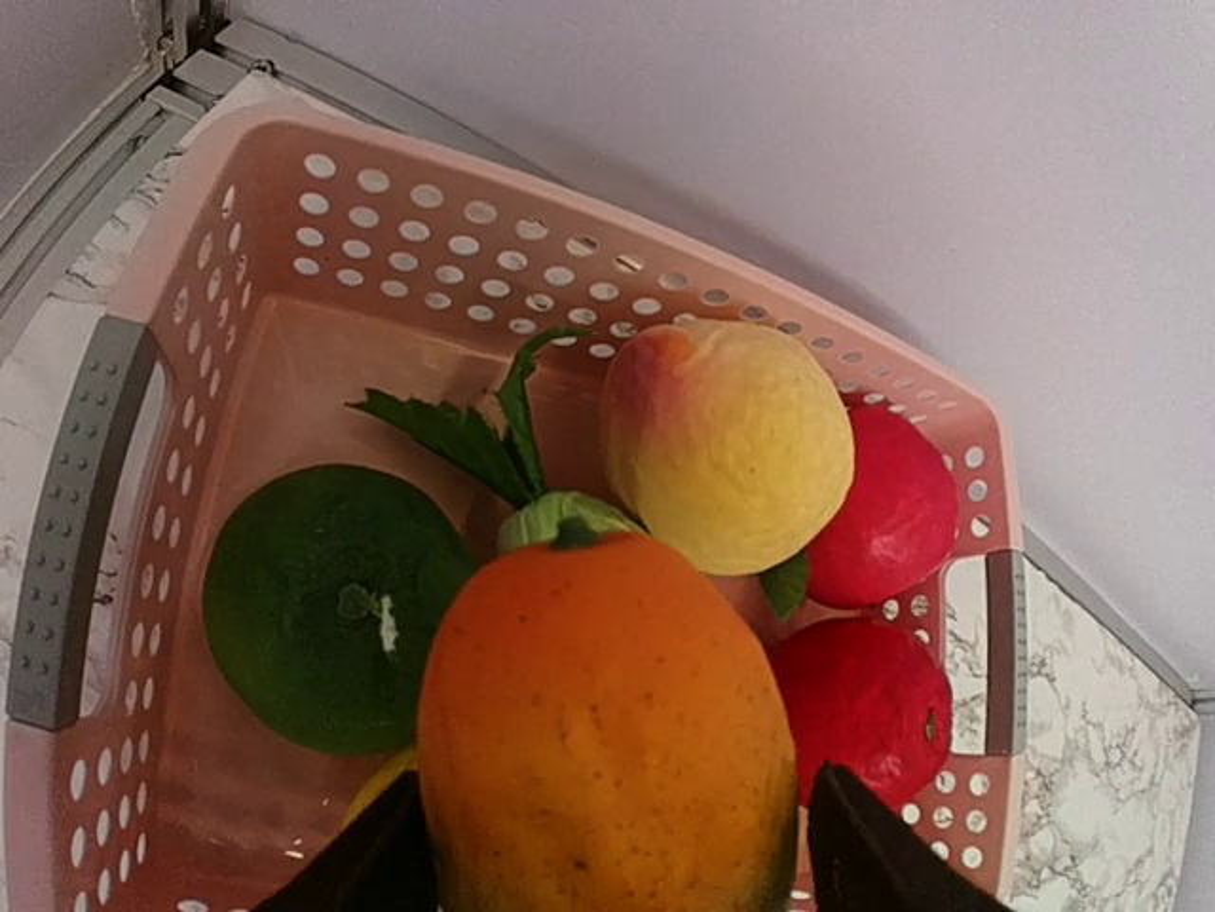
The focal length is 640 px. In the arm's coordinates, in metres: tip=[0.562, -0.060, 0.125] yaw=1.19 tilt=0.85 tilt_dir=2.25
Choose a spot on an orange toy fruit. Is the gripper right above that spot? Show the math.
Orange toy fruit: at (610, 768)
Where the gripper would land: (625, 802)
Error right in the picture ≈ -0.014 m
Error up in the picture ≈ 0.010 m
Picture right, in the arm's axes = (cos(yaw), sin(yaw)) = (cos(1.19), sin(1.19)) = (0.372, 0.928)
Picture up, in the arm's axes = (-sin(yaw), cos(yaw)) = (-0.928, 0.372)
Move = error right × picture right + error up × picture up = -0.014 × (0.372, 0.928) + 0.010 × (-0.928, 0.372) = (-0.014, -0.009) m
Goal = tip + move = (0.562, -0.060) + (-0.014, -0.009) = (0.548, -0.069) m
Length of the move = √((-0.014)² + (-0.009)²) = 0.017 m
Lined up (within 0.02 m)? 0.017 < 0.02, so yes
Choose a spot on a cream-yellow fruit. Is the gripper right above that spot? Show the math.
Cream-yellow fruit: at (724, 418)
Where the gripper would land: (625, 802)
Error right in the picture ≈ 0.045 m
Error up in the picture ≈ 0.083 m
Picture right, in the arm's axes = (cos(yaw), sin(yaw)) = (cos(1.19), sin(1.19)) = (0.372, 0.928)
Picture up, in the arm's axes = (-sin(yaw), cos(yaw)) = (-0.928, 0.372)
Move = error right × picture right + error up × picture up = 0.045 × (0.372, 0.928) + 0.083 × (-0.928, 0.372) = (-0.060, 0.073) m
Goal = tip + move = (0.562, -0.060) + (-0.060, 0.073) = (0.502, 0.013) m
Length of the move = √((-0.060)² + 0.073²) = 0.094 m
Lined up (within 0.02 m)? 0.094 ≥ 0.02, so no
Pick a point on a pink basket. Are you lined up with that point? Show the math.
Pink basket: at (323, 257)
Where the gripper would land: (625, 802)
Error right in the picture ≈ -0.059 m
Error up in the picture ≈ 0.138 m
Picture right, in the arm's axes = (cos(yaw), sin(yaw)) = (cos(1.19), sin(1.19)) = (0.372, 0.928)
Picture up, in the arm's axes = (-sin(yaw), cos(yaw)) = (-0.928, 0.372)
Move = error right × picture right + error up × picture up = -0.059 × (0.372, 0.928) + 0.138 × (-0.928, 0.372) = (-0.150, -0.003) m
Goal = tip + move = (0.562, -0.060) + (-0.150, -0.003) = (0.412, -0.063) m
Length of the move = √((-0.150)² + (-0.003)²) = 0.150 m
Lined up (within 0.02 m)? 0.150 ≥ 0.02, so no
